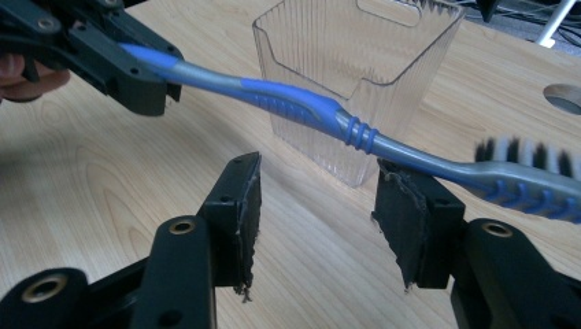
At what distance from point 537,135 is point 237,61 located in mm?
321

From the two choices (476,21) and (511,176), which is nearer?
(511,176)

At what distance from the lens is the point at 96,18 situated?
14.2 centimetres

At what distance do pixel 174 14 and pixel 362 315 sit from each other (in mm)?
469

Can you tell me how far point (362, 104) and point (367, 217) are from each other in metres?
0.092

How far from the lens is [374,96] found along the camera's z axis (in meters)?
0.162

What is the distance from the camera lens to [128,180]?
0.254 meters

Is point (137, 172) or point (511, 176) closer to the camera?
point (511, 176)

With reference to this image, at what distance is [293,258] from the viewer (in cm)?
20.6

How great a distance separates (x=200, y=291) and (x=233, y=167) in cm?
4.6

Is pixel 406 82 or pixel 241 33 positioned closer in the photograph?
pixel 406 82

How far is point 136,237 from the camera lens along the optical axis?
22.0cm

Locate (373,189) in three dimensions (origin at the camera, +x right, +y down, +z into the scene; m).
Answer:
(0.067, 0.021, 0.239)

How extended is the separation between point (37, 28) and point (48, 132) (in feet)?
0.780

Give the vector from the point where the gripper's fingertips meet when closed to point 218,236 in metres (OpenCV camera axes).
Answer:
(-0.026, 0.011, -0.041)

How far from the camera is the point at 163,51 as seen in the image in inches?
5.17

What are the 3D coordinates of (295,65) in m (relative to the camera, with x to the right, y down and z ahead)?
(0.004, -0.084, 0.253)

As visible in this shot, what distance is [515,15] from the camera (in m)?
1.596

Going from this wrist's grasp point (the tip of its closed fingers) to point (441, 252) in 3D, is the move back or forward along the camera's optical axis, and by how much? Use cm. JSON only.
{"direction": "back", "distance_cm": 4.1}

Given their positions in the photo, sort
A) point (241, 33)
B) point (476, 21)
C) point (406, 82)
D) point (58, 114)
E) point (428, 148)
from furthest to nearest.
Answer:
1. point (476, 21)
2. point (241, 33)
3. point (58, 114)
4. point (428, 148)
5. point (406, 82)

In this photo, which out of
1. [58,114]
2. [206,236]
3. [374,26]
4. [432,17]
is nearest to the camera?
[206,236]

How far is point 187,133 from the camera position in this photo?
0.287m

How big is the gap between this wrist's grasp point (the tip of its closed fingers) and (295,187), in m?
0.132

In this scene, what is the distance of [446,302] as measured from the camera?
0.607 feet

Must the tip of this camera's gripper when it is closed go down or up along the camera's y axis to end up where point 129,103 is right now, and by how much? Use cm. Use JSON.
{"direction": "up", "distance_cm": 3.2}

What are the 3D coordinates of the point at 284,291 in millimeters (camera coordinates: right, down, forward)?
(-4, 83, 193)

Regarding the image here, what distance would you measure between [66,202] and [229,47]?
0.254 m
